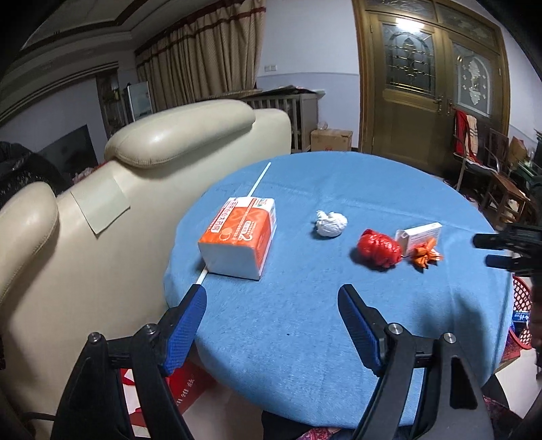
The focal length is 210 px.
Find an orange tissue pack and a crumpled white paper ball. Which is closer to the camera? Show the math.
Orange tissue pack: at (241, 237), depth ~ 29.0 cm
Crumpled white paper ball: at (331, 223), depth ~ 36.7 cm
Depths: 29.0 < 36.7
Closer: orange tissue pack
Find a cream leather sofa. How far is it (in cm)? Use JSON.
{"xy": [102, 217], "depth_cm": 32.9}
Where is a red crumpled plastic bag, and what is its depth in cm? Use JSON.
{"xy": [378, 249], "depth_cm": 30.5}
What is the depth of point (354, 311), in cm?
8.6
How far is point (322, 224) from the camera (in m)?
0.372
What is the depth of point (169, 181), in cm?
47.8
